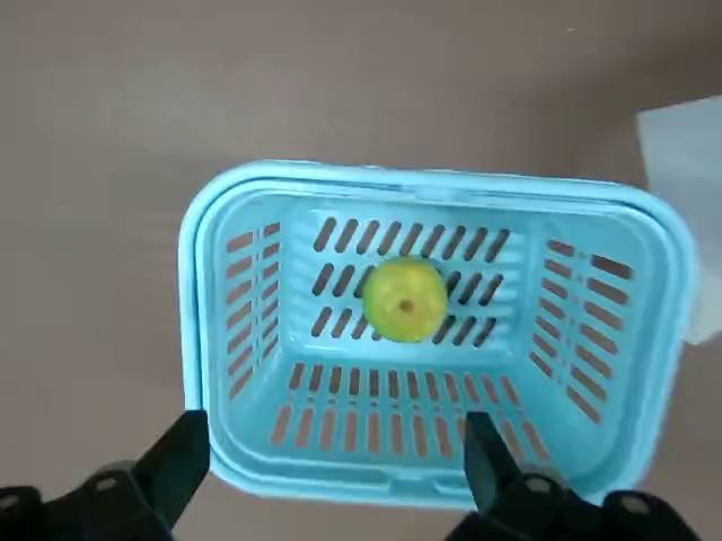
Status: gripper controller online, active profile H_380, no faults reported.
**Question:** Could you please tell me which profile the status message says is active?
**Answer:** H_380

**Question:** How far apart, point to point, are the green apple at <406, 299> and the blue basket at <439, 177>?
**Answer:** 5.9 in.

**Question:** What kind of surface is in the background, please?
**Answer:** It is a plain, smooth brownish surface.

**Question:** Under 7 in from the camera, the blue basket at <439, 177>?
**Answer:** No.

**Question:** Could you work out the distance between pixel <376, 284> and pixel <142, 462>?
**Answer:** 11.8 in.

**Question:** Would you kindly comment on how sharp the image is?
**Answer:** The image is somewhat soft and slightly blurry.

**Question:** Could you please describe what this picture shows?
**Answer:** A light blue plastic basket with slotted sides holds a single round yellow-green fruit, with two black gripper fingers at the bottom edge and a pale flat-sided object at the right.

